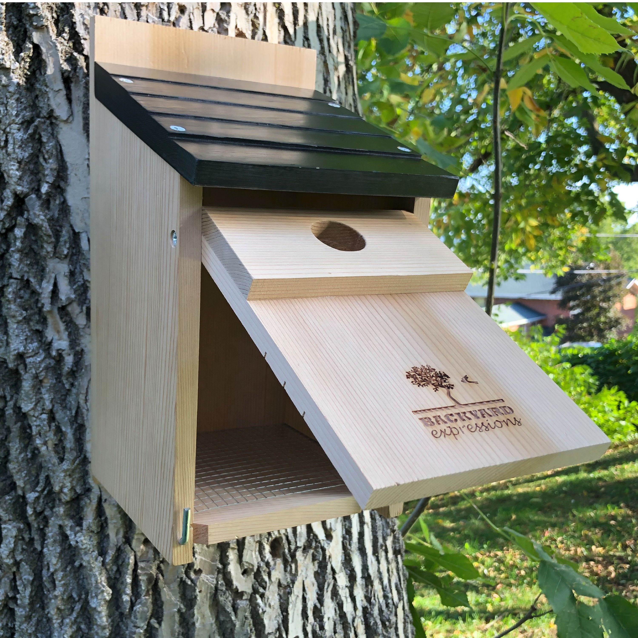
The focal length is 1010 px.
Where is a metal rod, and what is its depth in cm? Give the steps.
Position in the image: (185, 526)
Opposite edges: (183, 544), (187, 507)
Size in pixels = √((187 - 183)² + (544 - 507)²) = 37 px
Physical size ≈ 2.2 cm
Distance = focal length · physical size / size in pixels = 1010 · 2.2 / 37 = 60.1 cm
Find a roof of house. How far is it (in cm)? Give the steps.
Position in the image: (263, 136)
Opposite edges: (97, 92), (454, 184)
Size in pixels = √((454 - 97)² + (184 - 92)²) = 369 px
Physical size ≈ 23.7 cm
Distance = focal length · physical size / size in pixels = 1010 · 23.7 / 369 = 64.9 cm
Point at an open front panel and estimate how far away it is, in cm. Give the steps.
Position in the image: (400, 376)
Opposite edges: (202, 258), (591, 459)
Size in pixels = √((591 - 202)² + (459 - 258)²) = 438 px
Physical size ≈ 24.5 cm
Distance = focal length · physical size / size in pixels = 1010 · 24.5 / 438 = 56.5 cm
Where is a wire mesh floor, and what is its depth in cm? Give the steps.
Position in the image: (258, 466)
Opposite edges: (196, 470), (328, 461)
Size in pixels = √((328 - 196)² + (470 - 461)²) = 132 px
Physical size ≈ 9.3 cm
Distance = focal length · physical size / size in pixels = 1010 · 9.3 / 132 = 71.2 cm
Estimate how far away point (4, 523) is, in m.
0.752
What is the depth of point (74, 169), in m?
0.733
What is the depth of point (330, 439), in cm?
52.3
